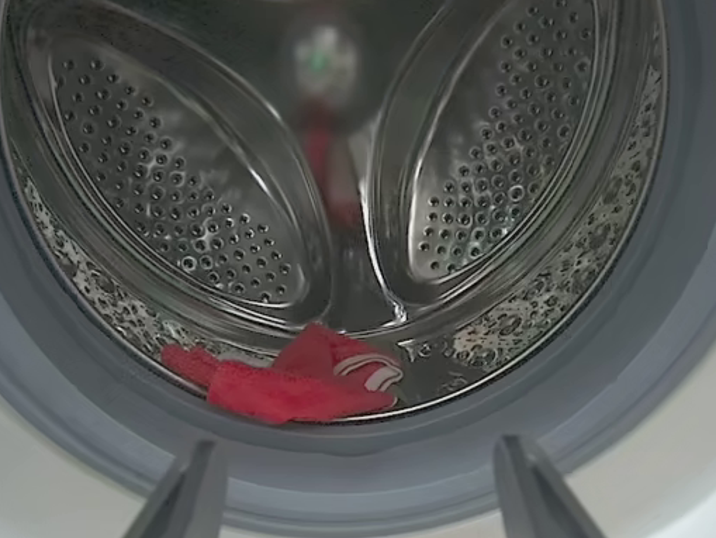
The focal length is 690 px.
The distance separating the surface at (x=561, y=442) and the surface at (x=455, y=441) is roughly 48 millimeters.
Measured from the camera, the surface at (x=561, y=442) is 289 millimeters away.
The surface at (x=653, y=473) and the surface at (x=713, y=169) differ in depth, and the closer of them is the surface at (x=713, y=169).
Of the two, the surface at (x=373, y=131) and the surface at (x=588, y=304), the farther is the surface at (x=373, y=131).
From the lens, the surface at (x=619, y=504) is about 307 millimeters away.
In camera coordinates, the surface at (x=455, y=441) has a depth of 311 millimeters.
